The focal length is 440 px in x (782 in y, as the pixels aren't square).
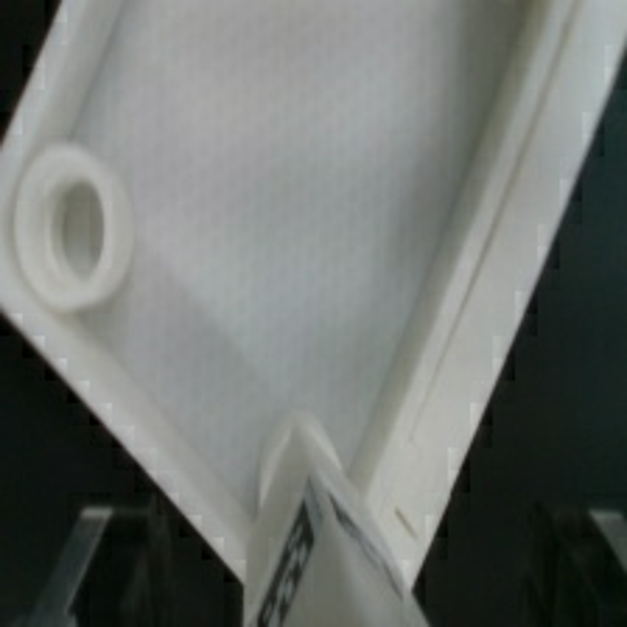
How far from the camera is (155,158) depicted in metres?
0.182

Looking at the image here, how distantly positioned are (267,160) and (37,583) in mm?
137

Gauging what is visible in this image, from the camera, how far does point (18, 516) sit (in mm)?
181

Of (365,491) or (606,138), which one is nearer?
(365,491)

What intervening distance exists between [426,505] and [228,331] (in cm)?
9.1

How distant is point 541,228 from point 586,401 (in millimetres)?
70

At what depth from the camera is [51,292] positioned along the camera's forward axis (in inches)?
6.14

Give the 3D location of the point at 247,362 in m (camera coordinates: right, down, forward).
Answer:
(-0.030, 0.013, 0.190)

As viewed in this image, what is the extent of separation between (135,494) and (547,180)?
18.2 cm

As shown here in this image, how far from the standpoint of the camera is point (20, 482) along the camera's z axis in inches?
7.10

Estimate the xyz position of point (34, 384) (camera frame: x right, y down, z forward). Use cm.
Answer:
(-11.5, 1.7, 18.0)

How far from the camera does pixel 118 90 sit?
0.179 metres

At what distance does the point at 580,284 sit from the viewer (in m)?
0.210

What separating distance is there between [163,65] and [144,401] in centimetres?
7.7

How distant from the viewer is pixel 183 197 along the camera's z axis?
184 mm

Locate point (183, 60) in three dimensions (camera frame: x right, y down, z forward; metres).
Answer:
(-0.055, -0.057, 0.182)

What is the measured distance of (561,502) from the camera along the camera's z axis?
213 millimetres

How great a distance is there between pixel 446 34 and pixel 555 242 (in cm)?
7.5

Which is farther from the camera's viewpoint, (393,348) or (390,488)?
(393,348)

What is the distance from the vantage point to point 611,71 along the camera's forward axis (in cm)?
17.6

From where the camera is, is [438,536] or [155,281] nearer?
[155,281]
